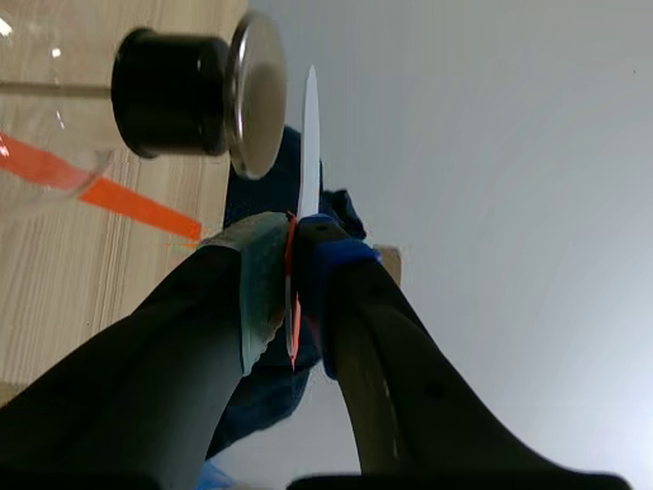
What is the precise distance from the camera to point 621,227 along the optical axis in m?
1.00

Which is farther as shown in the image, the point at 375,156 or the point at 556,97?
the point at 375,156

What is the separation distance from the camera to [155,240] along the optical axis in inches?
16.30

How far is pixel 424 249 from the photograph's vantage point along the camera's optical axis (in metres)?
1.12

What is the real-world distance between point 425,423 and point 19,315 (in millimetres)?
275

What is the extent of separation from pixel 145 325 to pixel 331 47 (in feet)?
2.89

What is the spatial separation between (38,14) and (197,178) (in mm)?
233

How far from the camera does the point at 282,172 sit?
650 mm

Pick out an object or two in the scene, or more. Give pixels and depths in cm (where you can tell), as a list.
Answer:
- cap (259, 97): 14.6 cm
- paddle (310, 135)

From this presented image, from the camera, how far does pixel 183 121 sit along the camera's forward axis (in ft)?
0.46

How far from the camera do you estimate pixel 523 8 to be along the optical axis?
792mm

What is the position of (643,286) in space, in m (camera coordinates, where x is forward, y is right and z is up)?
(1.076, 0.703, -0.092)

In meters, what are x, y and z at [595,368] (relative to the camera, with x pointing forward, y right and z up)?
(1.265, 0.693, -0.319)

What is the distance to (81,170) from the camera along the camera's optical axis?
175mm

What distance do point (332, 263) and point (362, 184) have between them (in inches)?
37.50

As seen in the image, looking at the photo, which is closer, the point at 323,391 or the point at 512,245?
the point at 512,245

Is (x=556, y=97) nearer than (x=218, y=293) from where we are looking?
No

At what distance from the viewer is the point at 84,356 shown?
0.230 feet
